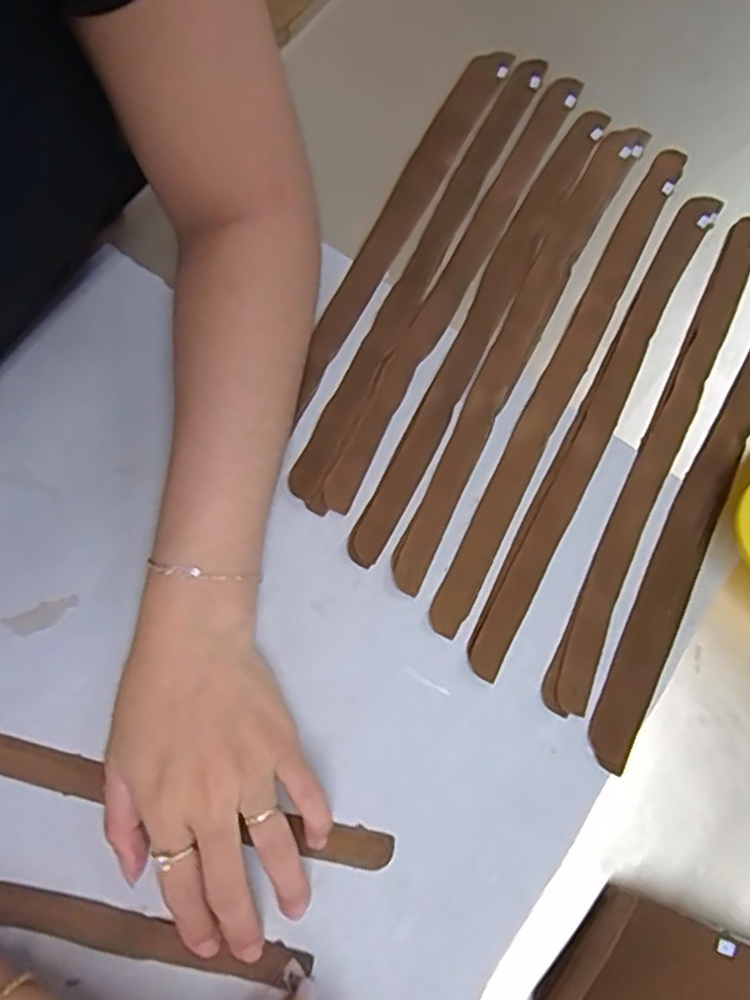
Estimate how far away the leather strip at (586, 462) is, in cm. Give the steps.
Edge pixels: (702, 198), (475, 674)
True size ≈ 30.3 cm
Size in pixels = √((702 − 475)² + (674 − 198)²) = 527 px
Focal length ≈ 690 px
Depth = focal length × true size / size in pixels = 690 × 30.3 / 527 = 39.7 cm
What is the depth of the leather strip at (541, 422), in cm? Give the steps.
Edge pixels: (670, 151), (437, 631)
True size ≈ 31.0 cm
Size in pixels = √((670 − 437)² + (631 − 151)²) = 534 px
Depth = focal length × true size / size in pixels = 690 × 31.0 / 534 = 40.1 cm
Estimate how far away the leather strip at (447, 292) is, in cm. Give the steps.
Edge pixels: (542, 60), (298, 498)
True size ≈ 29.9 cm
Size in pixels = √((542 − 298)² + (498 − 60)²) = 501 px
Depth = focal length × true size / size in pixels = 690 × 29.9 / 501 = 41.2 cm
